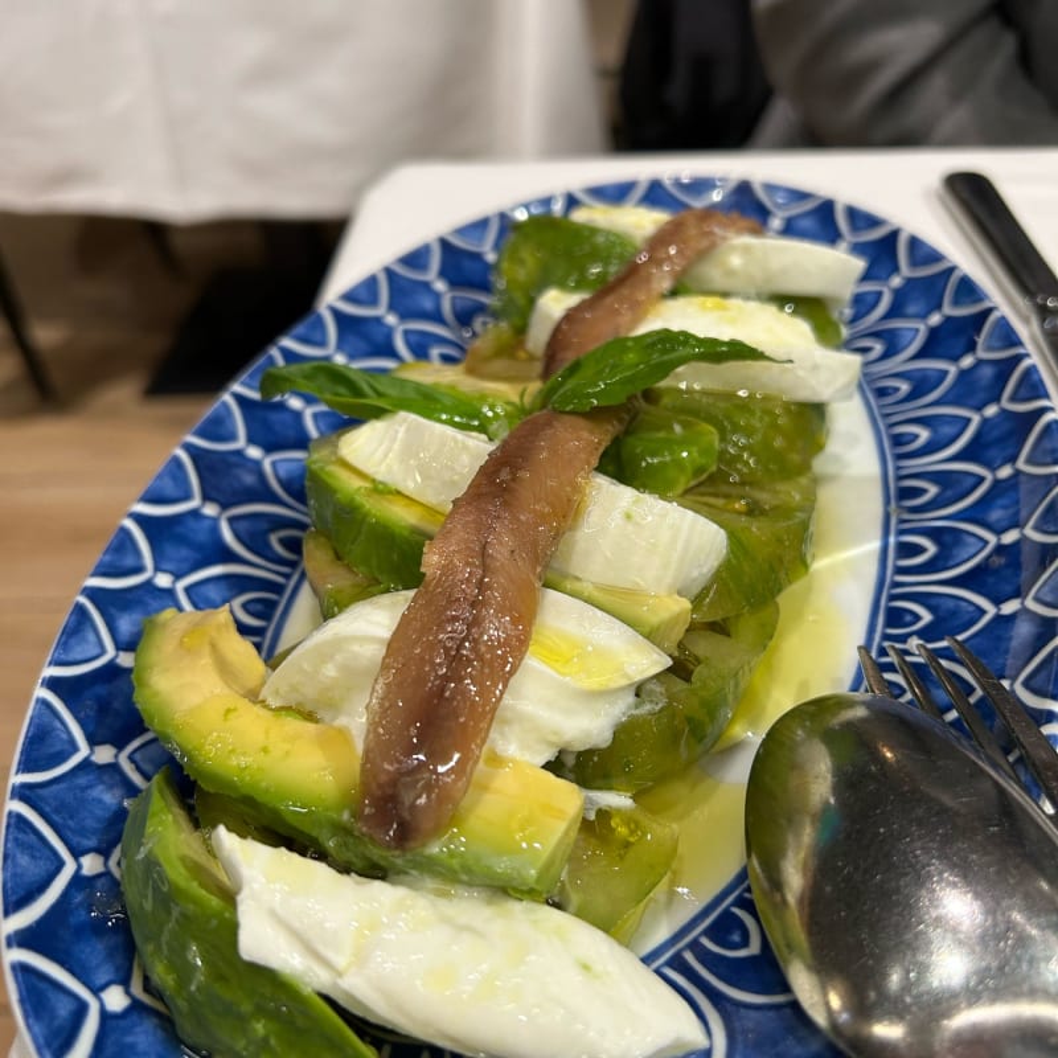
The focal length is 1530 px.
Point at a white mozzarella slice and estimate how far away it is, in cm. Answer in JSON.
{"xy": [536, 696], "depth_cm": 27.8}
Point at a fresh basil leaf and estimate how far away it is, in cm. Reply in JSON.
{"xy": [388, 397], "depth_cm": 33.9}
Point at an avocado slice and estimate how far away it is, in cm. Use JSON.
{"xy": [327, 766], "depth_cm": 27.3}
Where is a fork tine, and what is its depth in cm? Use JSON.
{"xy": [968, 713], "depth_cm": 29.5}
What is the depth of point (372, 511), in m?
0.321
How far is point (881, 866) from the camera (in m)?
0.267
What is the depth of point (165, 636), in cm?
31.1
